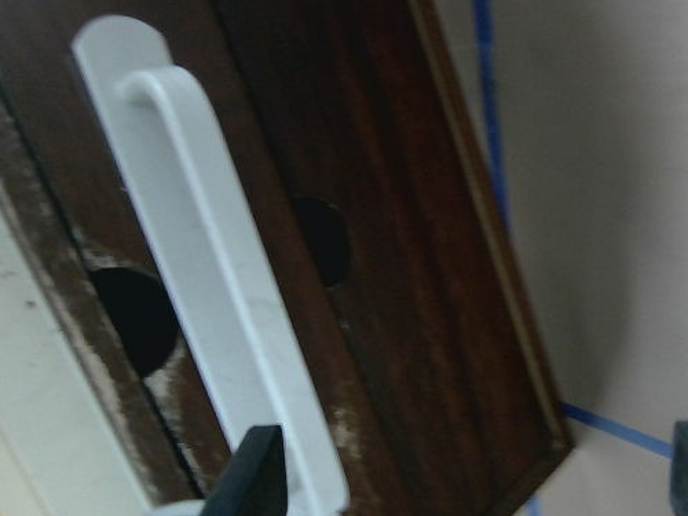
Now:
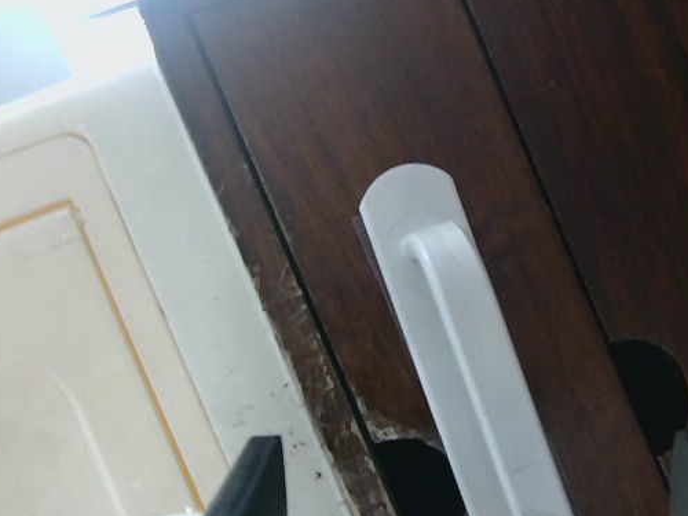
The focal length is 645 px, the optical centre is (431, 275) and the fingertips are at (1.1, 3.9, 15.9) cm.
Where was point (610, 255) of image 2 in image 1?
[291, 129]
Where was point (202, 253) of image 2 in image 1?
out of view
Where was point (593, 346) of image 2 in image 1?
[280, 198]
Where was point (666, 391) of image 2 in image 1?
[333, 238]
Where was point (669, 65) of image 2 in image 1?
out of view
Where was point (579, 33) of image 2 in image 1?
out of view
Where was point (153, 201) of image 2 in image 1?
out of view
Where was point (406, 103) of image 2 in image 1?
out of view
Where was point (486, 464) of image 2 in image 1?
[211, 266]
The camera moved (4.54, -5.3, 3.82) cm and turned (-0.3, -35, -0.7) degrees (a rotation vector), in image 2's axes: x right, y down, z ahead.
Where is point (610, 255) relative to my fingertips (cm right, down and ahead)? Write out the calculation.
Match in image 1: (291, 129)
Lens distortion: small
With the camera's turn undone = (291, 129) rotated by (0.3, 35, 0.7) degrees = (704, 117)
Shift in y = 117 - 255 = -138 px
Pixels from centre = 117 - 275 = -158 px
Depth = (focal length · move down - pixels from centre · move ahead) / shift = (645 · (-5.3) - (-158) · 3.82) / (-138) = (-3418.5 - (-603.56)) / (-138) = -2814.94 / (-138) = 20.4 cm
Right of the camera = (x - centre x) · depth / focal length = (610 - 431) · 20.4 / 645 = 5.7 cm
Down from the camera = (y - centre y) · depth / focal length = (255 - 275) · 20.4 / 645 = -0.6 cm
Offset = (right, down, depth) - fingertips = (5.7, -0.6, 20.4) - (1.1, 3.9, 15.9) = (4.6, -4.5, 4.5) cm
Between the fingers? no
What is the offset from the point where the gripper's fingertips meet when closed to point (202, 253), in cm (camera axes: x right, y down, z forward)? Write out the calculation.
Match in image 1: out of view, so can't triangulate
Estimated depth ≈ 19.4 cm
Right of the camera = (x - centre x) · depth / focal length = (202 - 431) · 19.4 / 645 = -6.9 cm
Down from the camera = (y - centre y) · depth / focal length = (253 - 275) · 19.4 / 645 = -0.7 cm
Offset = (right, down, depth) - fingertips = (-6.9, -0.7, 19.4) - (1.1, 3.9, 15.9) = (-8.0, -4.6, 3.5) cm
Between the fingers? no
